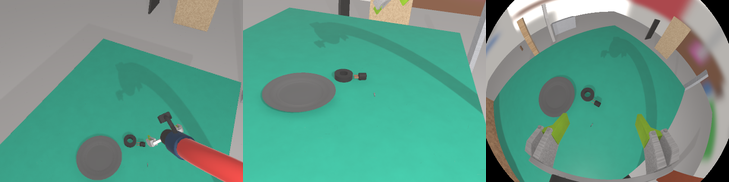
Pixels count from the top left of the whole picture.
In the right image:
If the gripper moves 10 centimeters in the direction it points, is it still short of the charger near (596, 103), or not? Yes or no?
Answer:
yes
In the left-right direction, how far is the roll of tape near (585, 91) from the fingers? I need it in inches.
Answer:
left by 4.0 inches
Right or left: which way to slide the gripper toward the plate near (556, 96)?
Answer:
left
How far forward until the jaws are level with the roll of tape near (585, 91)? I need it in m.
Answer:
0.283 meters
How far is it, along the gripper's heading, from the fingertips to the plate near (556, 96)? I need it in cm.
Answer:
25.2 centimeters
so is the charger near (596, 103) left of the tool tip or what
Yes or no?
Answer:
yes
